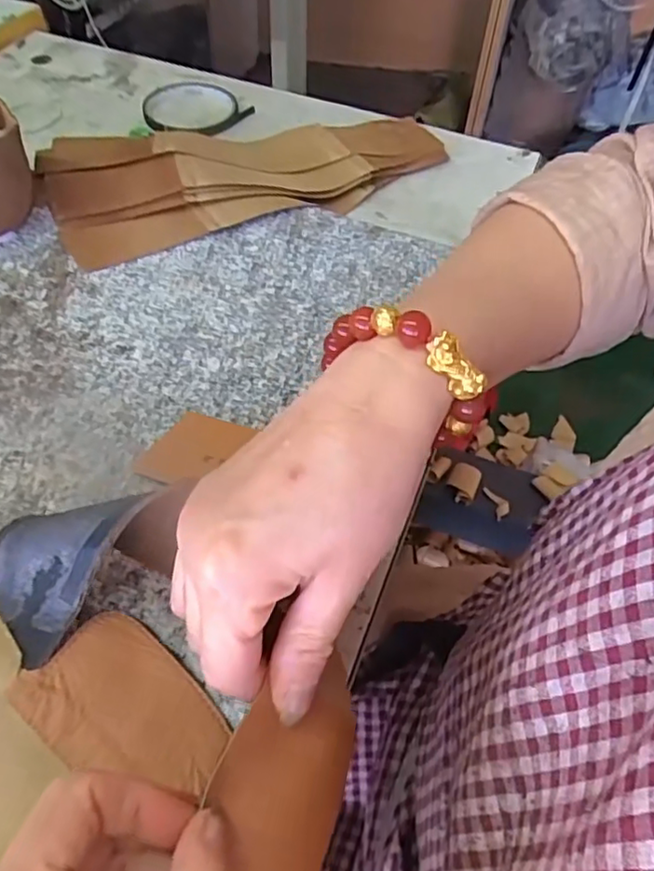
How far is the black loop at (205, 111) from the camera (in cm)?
56.3
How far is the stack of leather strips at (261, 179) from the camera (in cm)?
49.5
